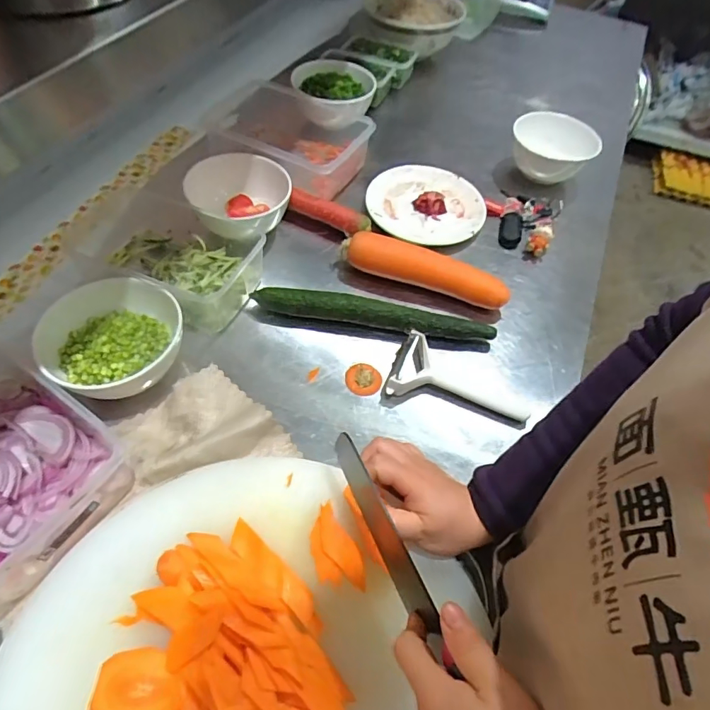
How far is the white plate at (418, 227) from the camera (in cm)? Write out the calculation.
Endpoints: (367, 187), (485, 222)
Physical span ≈ 17.9 cm
Span in pixels = sqrt((485 - 367)^2 + (222 - 187)^2) = 123 px
Focal length ≈ 480 px
Distance = focal length * physical span / span in pixels = 480 * 17.9 / 123 = 69.9 cm
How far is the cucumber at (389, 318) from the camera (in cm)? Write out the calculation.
Endpoints: (249, 296), (497, 332)
Physical span ≈ 29.9 cm
Span in pixels = sqrt((497 - 249)^2 + (332 - 296)^2) = 251 px
Distance = focal length * physical span / span in pixels = 480 * 29.9 / 251 = 57.2 cm
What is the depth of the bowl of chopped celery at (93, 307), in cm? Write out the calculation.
Endpoints: (31, 337), (182, 337)
Physical span ≈ 15.7 cm
Span in pixels = 182 - 31 = 151 px
Distance = focal length * physical span / span in pixels = 480 * 15.7 / 151 = 49.9 cm
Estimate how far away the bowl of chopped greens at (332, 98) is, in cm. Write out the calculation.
Endpoints: (291, 86), (376, 86)
Physical span ≈ 14.2 cm
Span in pixels = 376 - 291 = 85 px
Distance = focal length * physical span / span in pixels = 480 * 14.2 / 85 = 80.2 cm
